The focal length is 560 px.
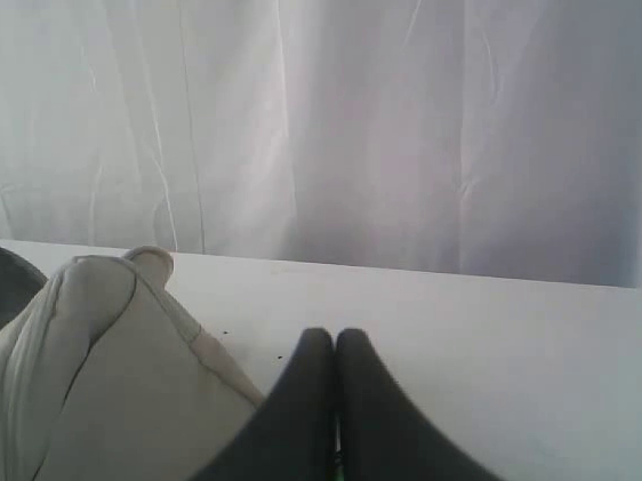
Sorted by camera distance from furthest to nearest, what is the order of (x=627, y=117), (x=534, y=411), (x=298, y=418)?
1. (x=627, y=117)
2. (x=534, y=411)
3. (x=298, y=418)

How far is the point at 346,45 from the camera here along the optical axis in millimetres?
740

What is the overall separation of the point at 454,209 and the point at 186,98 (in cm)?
42.8

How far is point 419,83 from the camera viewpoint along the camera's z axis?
73.9 cm

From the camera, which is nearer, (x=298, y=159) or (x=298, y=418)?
(x=298, y=418)

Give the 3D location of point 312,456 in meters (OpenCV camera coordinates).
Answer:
(-0.001, 0.028, 0.074)

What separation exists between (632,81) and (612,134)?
0.218 feet

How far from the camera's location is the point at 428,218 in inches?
32.27

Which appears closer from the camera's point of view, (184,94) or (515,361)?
(515,361)

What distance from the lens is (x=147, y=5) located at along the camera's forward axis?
79.3cm

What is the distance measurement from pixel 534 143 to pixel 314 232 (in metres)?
0.34

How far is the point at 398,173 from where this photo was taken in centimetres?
80.0

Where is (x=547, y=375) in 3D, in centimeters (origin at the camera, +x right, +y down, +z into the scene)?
(23.0, 13.6, 57.8)

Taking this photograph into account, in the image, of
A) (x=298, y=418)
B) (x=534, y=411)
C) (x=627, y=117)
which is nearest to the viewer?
(x=298, y=418)

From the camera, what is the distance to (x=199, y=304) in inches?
28.72

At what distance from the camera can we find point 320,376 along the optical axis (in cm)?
9.6

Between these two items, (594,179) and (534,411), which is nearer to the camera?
(534,411)

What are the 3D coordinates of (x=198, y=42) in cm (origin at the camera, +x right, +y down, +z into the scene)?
(-17.5, -28.2, 79.8)

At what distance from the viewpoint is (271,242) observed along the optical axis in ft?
2.97

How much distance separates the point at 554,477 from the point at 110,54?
78.4 cm

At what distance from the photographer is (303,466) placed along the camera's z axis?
7.1cm

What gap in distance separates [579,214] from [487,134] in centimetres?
16.8

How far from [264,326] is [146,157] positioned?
38.8cm
